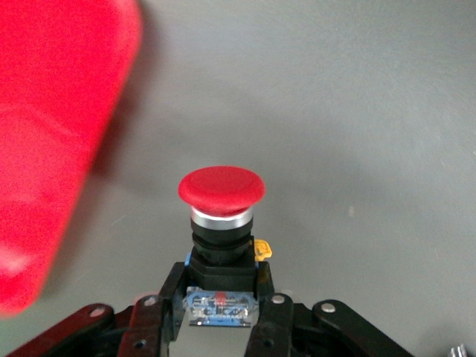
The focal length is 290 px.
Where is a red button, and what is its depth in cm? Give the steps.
Location: (220, 191)
Edges: (178, 191), (264, 191)
Apparent size = 264 − 178 = 86 px
Real size ≈ 4.0 cm
Depth = focal length × real size / apparent size = 290 × 4.0 / 86 = 13.5 cm
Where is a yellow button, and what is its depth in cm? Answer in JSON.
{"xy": [263, 252], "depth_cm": 16.0}
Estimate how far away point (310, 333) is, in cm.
10.5
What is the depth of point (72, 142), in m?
0.232
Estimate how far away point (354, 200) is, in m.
0.244
